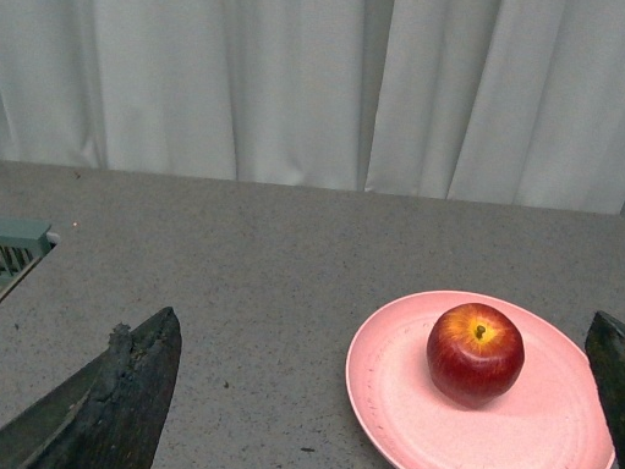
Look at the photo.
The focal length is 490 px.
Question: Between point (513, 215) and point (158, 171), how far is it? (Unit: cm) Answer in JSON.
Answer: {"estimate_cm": 54.7}

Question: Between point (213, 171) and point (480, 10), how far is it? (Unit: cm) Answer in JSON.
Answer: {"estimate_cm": 43.9}

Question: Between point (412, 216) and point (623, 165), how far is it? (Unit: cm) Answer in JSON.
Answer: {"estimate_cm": 32.1}

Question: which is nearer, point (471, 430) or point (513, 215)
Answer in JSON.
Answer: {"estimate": "point (471, 430)"}

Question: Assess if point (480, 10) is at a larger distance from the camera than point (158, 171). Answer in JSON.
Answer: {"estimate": false}

